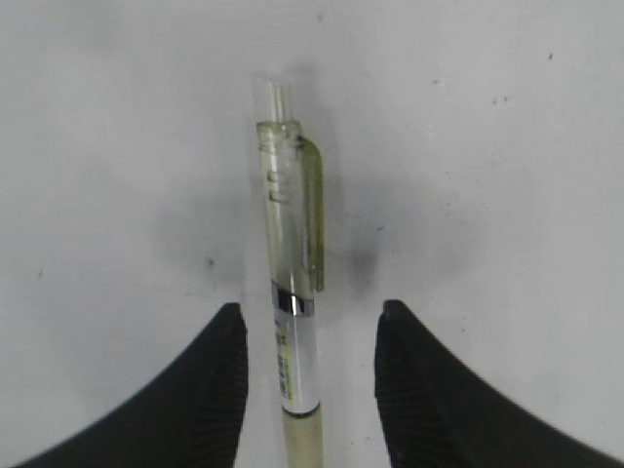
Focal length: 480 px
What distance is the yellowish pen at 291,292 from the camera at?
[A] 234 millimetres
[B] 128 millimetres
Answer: [B]
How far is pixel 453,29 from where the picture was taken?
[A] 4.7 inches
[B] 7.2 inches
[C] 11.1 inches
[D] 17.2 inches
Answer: [A]
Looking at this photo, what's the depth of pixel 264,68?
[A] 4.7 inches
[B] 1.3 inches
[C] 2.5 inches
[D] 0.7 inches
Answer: [A]
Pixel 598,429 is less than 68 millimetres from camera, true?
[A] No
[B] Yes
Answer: [A]
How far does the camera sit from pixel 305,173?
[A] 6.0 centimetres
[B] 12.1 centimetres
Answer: [B]
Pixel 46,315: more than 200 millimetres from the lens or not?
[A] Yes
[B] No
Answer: [B]
